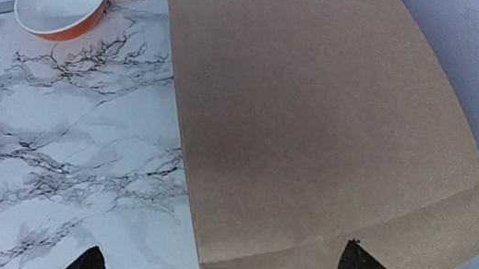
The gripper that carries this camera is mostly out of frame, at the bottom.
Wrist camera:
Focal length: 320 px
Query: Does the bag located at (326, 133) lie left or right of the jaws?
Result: Going by the photo, right.
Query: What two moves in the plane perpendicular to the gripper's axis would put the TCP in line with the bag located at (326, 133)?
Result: It's 7.5 cm right and 2.4 cm down.
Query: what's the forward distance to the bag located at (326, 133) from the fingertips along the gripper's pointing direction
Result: Estimated 12.3 cm.
